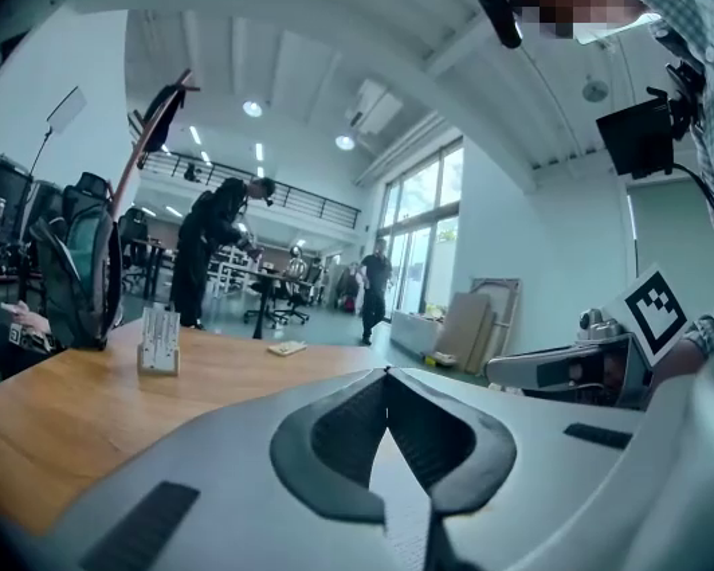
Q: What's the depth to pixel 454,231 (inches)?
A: 132.1 in
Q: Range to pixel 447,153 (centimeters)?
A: 366.4 cm
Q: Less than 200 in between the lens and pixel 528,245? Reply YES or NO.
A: YES
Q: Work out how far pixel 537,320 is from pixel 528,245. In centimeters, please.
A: 91.6 cm
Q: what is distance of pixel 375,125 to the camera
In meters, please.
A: 4.145 m
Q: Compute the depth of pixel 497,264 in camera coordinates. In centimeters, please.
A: 228.7 cm
